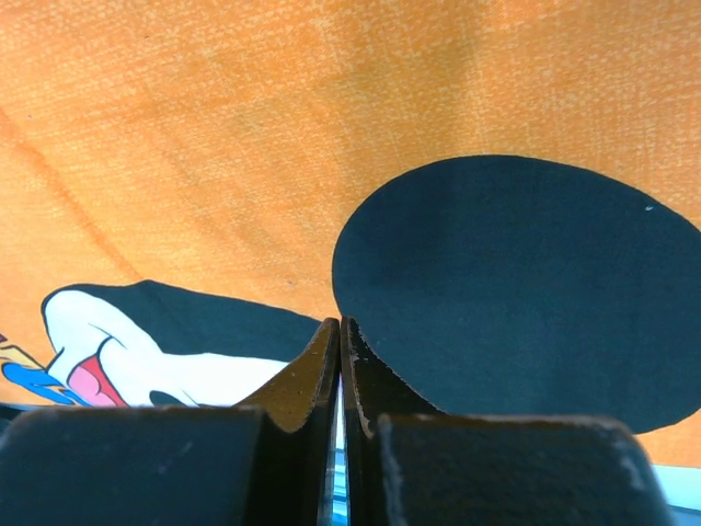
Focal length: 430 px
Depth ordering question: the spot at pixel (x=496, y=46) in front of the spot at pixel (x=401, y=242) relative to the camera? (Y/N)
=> Y
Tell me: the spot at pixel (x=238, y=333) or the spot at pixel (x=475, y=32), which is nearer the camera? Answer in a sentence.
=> Looking at the spot at pixel (x=238, y=333) and the spot at pixel (x=475, y=32), what sits nearer the lens is the spot at pixel (x=475, y=32).
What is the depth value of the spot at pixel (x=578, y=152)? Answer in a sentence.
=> From where the picture was taken, the spot at pixel (x=578, y=152) is about 4.2 inches away.
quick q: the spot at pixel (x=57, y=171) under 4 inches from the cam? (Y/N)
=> N
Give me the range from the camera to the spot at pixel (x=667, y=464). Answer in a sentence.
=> The distance between the lens and the spot at pixel (x=667, y=464) is 8.0 inches.
